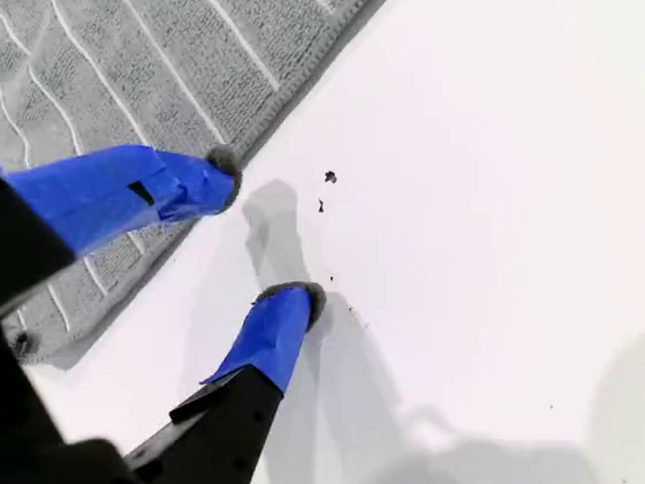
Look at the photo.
From where the picture was taken, the spot at (473,451) is about 134 mm away.
From the viewpoint of this photo, the spot at (624,324) is 115 mm away.
Of the spot at (505,104) and the spot at (166,475), the one with the larger depth is the spot at (505,104).
From the lens, the spot at (567,286) is about 122 mm away.
Looking through the camera, the spot at (472,53) is about 132 mm away.
A straight line from the spot at (567,286) to the spot at (473,451) would be 49 mm long.
Going straight from the spot at (166,475) to the spot at (624,324) covers 100 mm.
